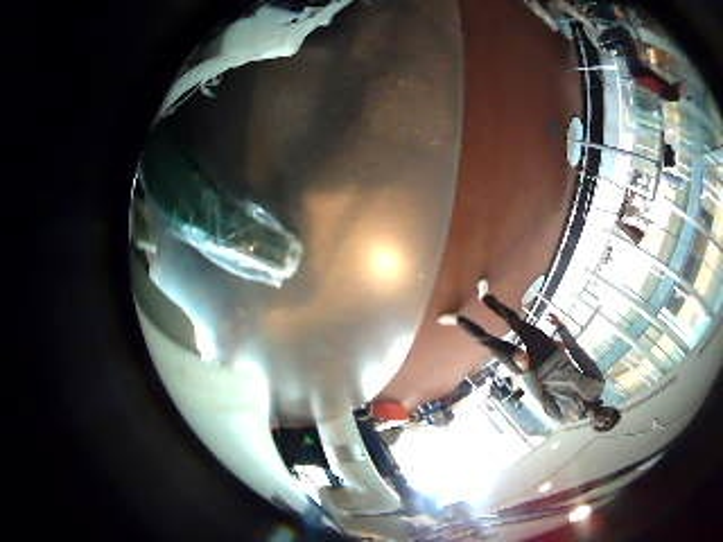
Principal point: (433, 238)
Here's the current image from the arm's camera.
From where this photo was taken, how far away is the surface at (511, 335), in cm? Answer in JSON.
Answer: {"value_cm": 312.7}
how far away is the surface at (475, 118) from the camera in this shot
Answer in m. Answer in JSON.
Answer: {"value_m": 0.814}
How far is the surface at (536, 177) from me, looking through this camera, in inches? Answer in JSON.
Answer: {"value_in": 51.8}
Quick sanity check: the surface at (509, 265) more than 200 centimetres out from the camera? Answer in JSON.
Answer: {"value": false}
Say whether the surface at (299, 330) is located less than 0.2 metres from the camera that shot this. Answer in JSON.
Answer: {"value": true}
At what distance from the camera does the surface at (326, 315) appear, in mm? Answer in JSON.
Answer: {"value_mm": 74}
